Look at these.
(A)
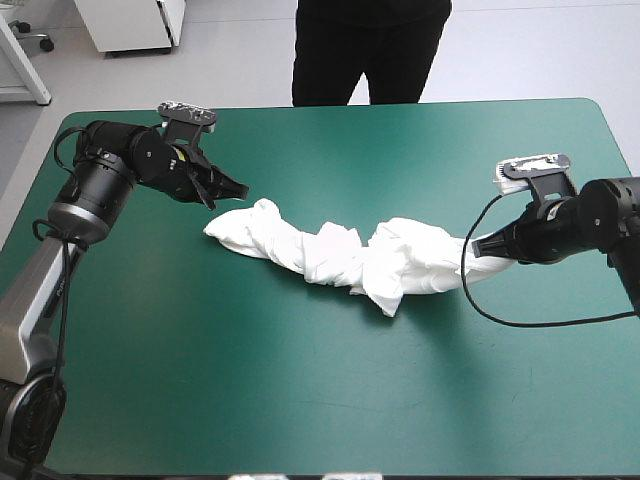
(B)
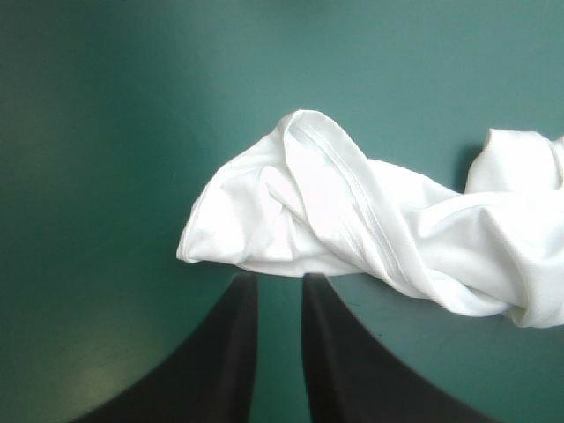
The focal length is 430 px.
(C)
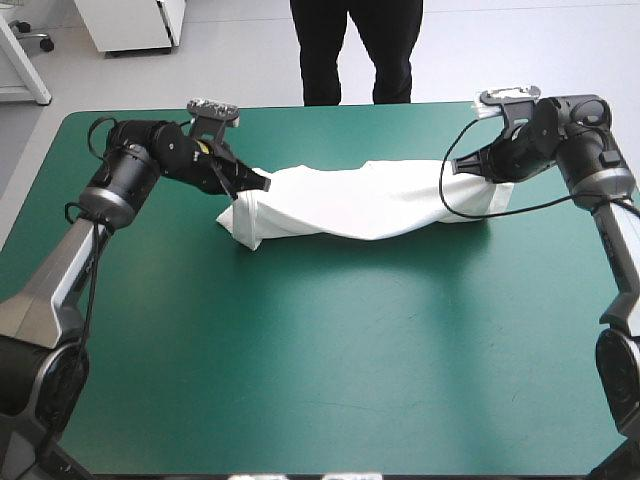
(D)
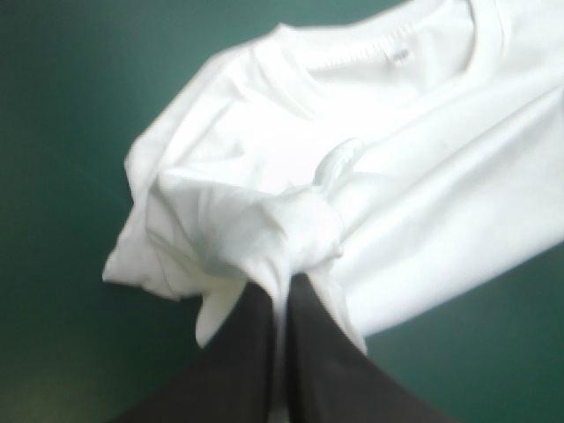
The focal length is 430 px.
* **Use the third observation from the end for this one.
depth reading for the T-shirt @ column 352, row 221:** 26.3 centimetres
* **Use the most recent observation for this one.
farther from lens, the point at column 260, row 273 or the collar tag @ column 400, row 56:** the collar tag @ column 400, row 56
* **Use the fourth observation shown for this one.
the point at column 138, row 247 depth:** 26.6 centimetres
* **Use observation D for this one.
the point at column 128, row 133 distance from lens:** 29.2 centimetres
